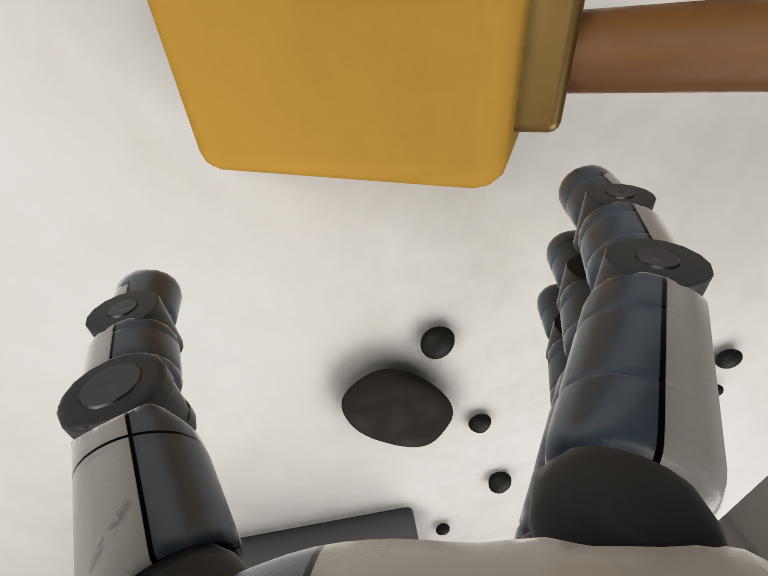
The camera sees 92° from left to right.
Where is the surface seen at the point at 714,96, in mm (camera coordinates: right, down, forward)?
(296, -172, 334)

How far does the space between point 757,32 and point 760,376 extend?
0.74m

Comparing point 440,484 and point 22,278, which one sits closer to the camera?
point 22,278

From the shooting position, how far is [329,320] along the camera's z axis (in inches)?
16.41

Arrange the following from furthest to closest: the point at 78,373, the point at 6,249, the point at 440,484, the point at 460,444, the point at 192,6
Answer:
the point at 440,484, the point at 460,444, the point at 78,373, the point at 6,249, the point at 192,6

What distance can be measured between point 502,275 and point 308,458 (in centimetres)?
39.8

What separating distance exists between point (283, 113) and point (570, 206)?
150 mm

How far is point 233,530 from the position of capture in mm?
66

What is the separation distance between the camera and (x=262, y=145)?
0.685 ft

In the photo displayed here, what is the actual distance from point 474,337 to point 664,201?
0.25 m

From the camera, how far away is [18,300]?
347 millimetres

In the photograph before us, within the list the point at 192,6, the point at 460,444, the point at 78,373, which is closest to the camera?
the point at 192,6

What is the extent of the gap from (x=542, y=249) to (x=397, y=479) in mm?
467

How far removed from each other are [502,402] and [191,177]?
0.49 m

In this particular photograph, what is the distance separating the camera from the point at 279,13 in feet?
0.54

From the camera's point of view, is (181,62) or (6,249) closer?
(181,62)

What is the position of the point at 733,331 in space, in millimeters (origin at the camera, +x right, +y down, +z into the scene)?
(509, 63, 543)

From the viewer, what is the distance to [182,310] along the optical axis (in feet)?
1.25

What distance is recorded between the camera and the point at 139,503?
61 millimetres

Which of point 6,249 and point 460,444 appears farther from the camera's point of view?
point 460,444

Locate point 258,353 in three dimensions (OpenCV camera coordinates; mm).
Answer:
(-144, 75, 429)

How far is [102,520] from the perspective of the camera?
60mm

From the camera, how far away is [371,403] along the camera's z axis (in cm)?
44.0
